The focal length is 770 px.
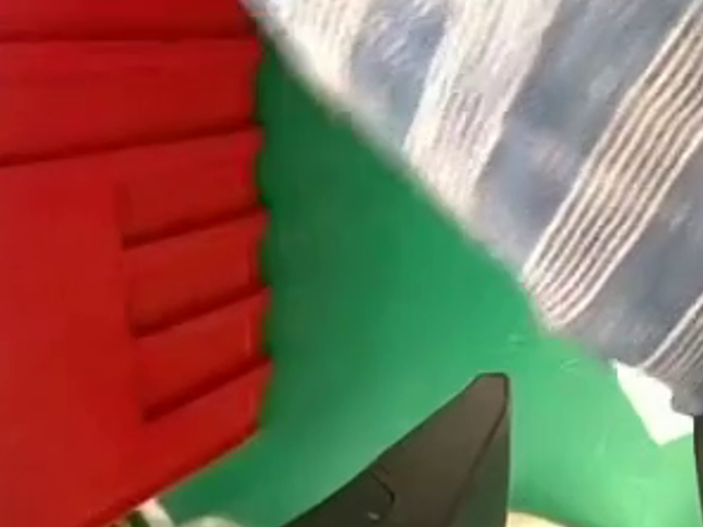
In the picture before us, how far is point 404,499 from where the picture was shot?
6.9cm

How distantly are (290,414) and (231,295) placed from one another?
60mm

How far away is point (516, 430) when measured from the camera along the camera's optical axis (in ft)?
0.824

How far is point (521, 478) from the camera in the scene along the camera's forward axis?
0.834 feet

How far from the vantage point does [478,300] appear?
0.821 feet

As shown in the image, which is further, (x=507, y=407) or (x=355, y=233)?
(x=355, y=233)

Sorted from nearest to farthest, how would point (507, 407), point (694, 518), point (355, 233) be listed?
point (507, 407) → point (694, 518) → point (355, 233)

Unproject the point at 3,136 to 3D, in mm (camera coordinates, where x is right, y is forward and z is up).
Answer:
(-89, 224, 33)

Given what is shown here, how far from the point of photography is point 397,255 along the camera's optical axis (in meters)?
0.270

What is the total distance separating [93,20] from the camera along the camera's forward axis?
23.8 centimetres

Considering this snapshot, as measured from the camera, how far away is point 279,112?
292 mm

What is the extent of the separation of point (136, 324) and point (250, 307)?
0.055 meters

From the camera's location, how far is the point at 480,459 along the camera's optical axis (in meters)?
0.077

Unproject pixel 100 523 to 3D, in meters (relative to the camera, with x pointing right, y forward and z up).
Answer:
(-0.081, 0.275, -0.087)

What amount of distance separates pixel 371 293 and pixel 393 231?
0.027 m

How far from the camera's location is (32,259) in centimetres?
23.5

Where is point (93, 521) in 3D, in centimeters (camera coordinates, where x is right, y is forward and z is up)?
(-8.3, 27.2, -8.5)

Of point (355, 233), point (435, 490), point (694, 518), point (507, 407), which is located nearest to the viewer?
point (435, 490)

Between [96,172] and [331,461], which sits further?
[331,461]

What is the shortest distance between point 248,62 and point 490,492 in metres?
0.234

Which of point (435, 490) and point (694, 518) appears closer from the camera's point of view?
point (435, 490)

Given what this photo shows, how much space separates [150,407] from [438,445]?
0.221 meters

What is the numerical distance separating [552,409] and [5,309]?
158 millimetres
